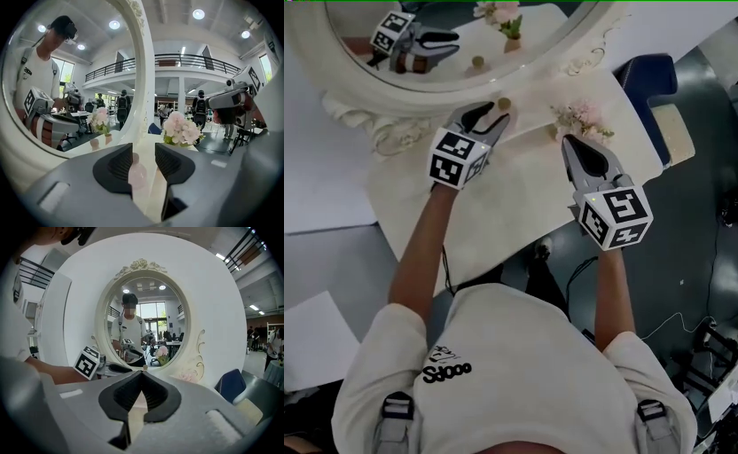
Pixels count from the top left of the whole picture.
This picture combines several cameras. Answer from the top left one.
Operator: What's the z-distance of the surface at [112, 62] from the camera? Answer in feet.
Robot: 9.8 feet.
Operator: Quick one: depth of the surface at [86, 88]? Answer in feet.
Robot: 12.0 feet.
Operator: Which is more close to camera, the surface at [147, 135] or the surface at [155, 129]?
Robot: The surface at [147, 135].
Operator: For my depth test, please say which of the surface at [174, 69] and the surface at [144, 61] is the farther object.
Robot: The surface at [174, 69].
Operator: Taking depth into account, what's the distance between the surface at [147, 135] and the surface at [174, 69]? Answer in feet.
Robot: 9.7 feet.
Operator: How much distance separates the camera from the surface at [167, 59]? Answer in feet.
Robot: 8.4 feet.
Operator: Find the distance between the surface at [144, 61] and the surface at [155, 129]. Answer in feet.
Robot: 2.6 feet.
